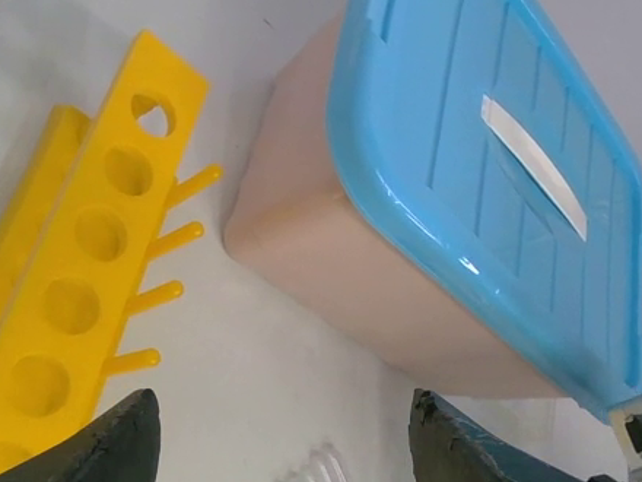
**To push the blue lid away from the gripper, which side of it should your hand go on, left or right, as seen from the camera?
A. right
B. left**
B. left

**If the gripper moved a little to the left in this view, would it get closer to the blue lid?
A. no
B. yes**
A. no

